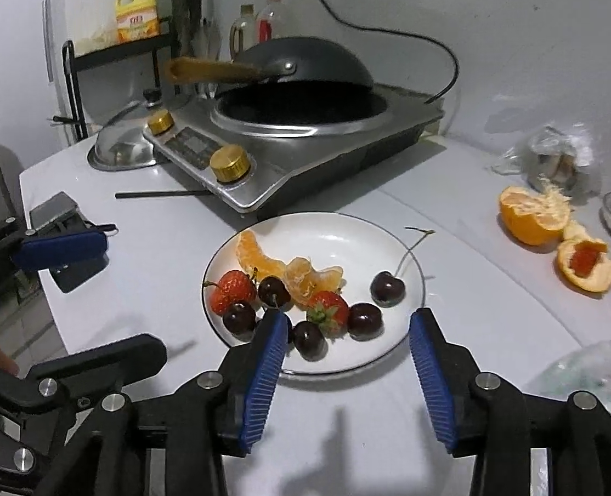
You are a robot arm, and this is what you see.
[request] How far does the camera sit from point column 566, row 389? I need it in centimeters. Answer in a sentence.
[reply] The camera sees point column 566, row 389 at a depth of 16.0 centimetres.
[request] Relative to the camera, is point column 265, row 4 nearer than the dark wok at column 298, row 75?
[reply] Nope.
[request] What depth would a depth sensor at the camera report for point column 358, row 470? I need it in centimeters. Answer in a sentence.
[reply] Along the camera's viewing axis, point column 358, row 470 is 18.4 centimetres out.
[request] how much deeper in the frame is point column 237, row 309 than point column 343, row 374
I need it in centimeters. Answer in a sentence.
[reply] Compared with point column 343, row 374, point column 237, row 309 is farther from the lens by 3.8 centimetres.
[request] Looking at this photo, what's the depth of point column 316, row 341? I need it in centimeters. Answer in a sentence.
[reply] The camera is separated from point column 316, row 341 by 23.5 centimetres.
